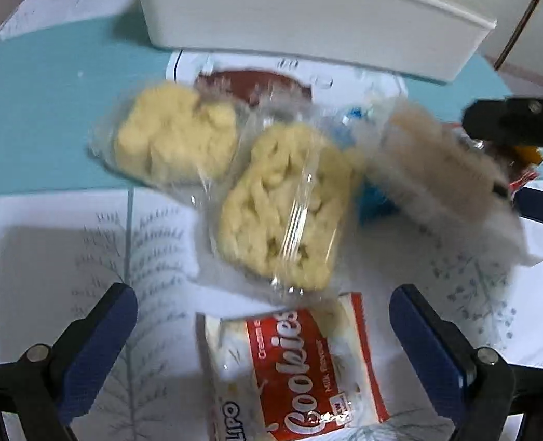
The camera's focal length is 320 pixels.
- distance the point at [299, 91] to the point at [261, 205] (inches): 4
- more distant: the point at [299, 91] or the point at [137, 275]: point at [299, 91]
- measured depth of the point at [261, 205] (inches): 6
- estimated depth of the point at [256, 152] (inches): 6
- true distance the point at [173, 267] to the point at [266, 384] (inches): 3
- the point at [173, 267] or the point at [349, 85] in front: point at [173, 267]
